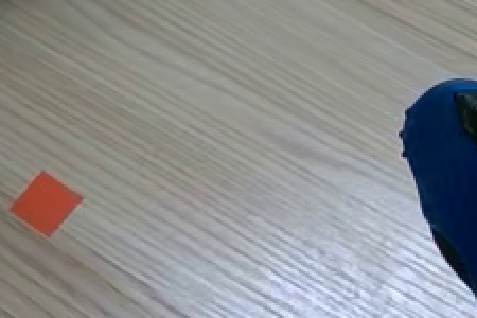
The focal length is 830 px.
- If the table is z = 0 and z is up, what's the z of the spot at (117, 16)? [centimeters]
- 0.0 cm.
